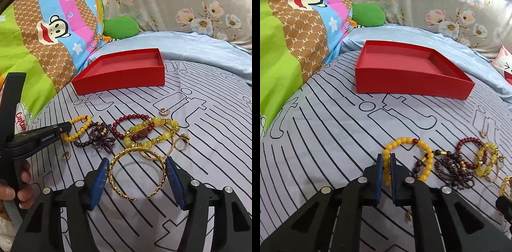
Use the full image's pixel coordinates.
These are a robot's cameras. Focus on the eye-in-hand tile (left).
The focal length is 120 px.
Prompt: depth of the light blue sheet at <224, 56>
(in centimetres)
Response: 34.1cm

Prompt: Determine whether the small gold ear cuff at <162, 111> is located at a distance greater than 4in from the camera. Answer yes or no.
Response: yes

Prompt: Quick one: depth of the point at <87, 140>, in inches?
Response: 7.8in

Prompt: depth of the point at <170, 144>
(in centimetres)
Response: 16.2cm

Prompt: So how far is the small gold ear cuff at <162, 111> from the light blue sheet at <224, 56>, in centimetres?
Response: 50.1cm

